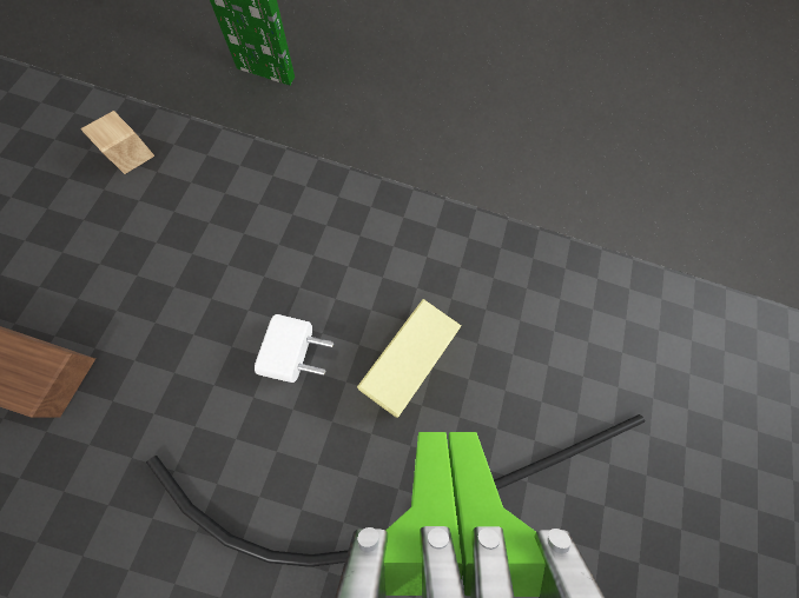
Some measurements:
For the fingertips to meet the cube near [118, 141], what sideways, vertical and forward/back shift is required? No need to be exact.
left by 22 centimetres / up by 11 centimetres / forward by 18 centimetres
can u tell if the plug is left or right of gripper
left
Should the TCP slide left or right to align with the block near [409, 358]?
left
